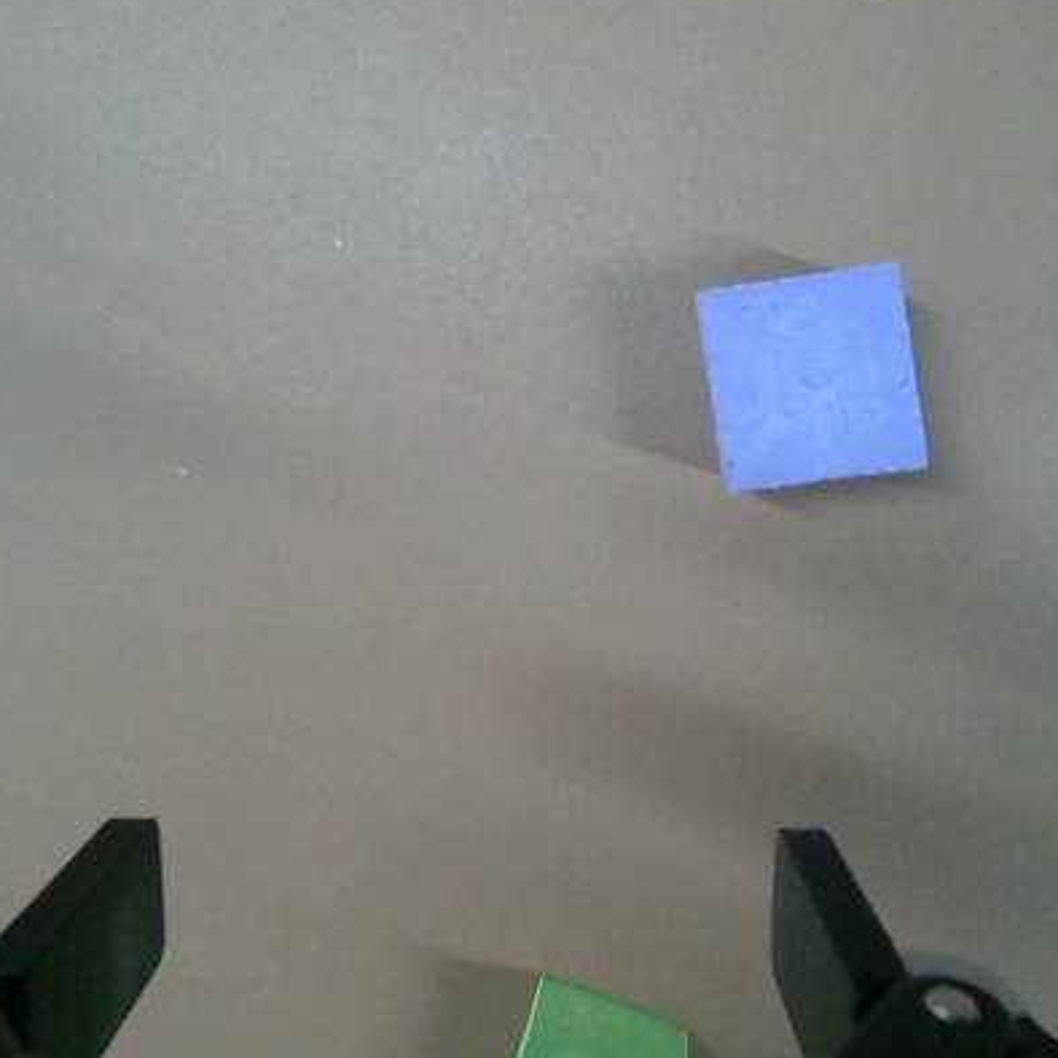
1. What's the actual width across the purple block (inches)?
2.3 inches
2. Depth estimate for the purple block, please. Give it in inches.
12.1 inches
